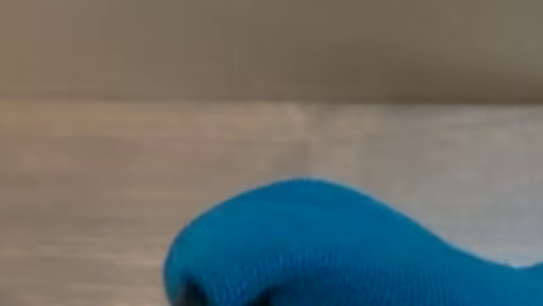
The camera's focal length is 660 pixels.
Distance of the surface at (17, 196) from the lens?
0.637 m.
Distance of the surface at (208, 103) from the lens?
0.667 m.
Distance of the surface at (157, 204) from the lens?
0.620 m.
